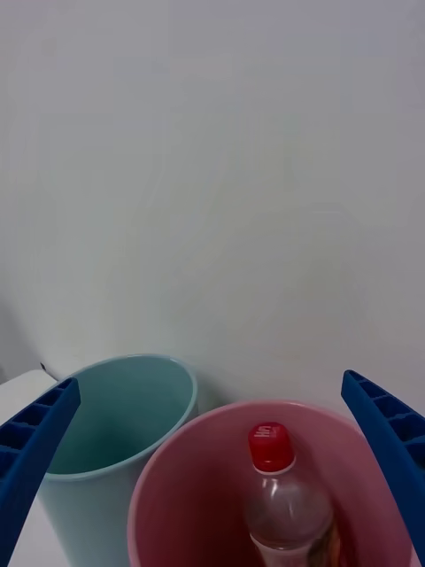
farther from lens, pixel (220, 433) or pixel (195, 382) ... Pixel (195, 382).
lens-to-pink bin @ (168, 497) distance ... 24.5 cm.
